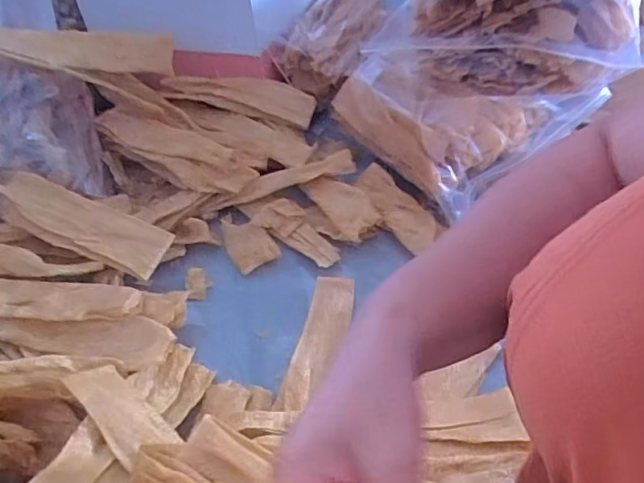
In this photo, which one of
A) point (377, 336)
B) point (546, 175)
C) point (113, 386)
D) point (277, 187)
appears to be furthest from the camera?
point (277, 187)

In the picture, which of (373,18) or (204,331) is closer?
(204,331)

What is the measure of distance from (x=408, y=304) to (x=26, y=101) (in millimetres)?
930

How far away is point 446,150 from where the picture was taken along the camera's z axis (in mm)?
792

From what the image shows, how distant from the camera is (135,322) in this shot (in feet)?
2.45

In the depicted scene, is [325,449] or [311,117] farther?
[311,117]

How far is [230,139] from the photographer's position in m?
1.00

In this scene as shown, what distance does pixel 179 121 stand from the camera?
3.434 feet

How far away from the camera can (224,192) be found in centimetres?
93.6

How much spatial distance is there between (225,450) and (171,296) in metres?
0.33

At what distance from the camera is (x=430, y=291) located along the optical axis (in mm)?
287

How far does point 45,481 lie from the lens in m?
0.52

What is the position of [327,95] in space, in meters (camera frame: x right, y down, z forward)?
(0.011, -0.303, 1.119)

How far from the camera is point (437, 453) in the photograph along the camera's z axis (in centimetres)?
57.6

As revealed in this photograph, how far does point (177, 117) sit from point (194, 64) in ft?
0.42

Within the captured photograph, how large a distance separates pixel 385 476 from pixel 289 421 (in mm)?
424

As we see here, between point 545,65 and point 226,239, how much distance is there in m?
0.57

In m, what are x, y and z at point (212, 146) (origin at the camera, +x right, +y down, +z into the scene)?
(-0.193, -0.168, 0.961)

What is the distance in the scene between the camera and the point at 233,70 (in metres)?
1.07

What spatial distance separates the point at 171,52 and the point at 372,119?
42.4cm

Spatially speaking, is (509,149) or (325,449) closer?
(325,449)

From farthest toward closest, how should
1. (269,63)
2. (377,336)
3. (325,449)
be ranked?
1. (269,63)
2. (377,336)
3. (325,449)

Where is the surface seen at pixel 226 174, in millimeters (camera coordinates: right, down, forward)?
(-165, -116, 938)
